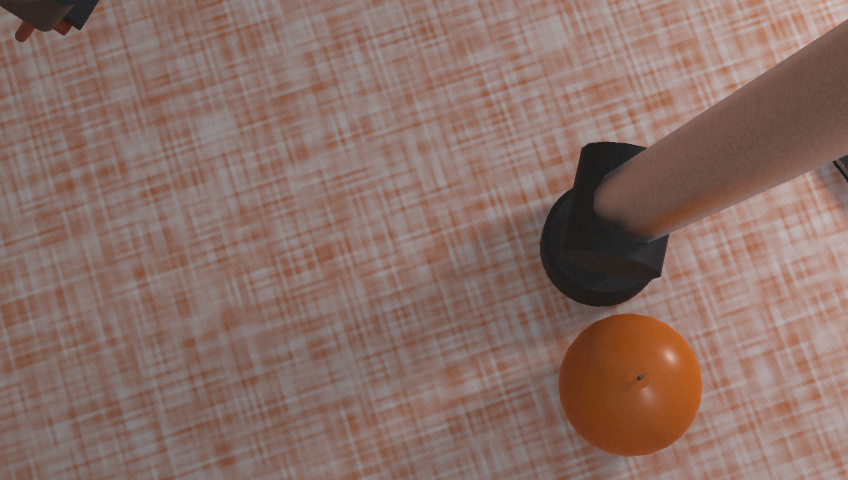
distance from camera to the spot at x=622, y=440, in m? Just the number.
0.771

distance from camera to the spot at x=675, y=245, in m? Just the number.
0.855

distance from camera to the spot at x=699, y=376, in m? Just the number.
0.784

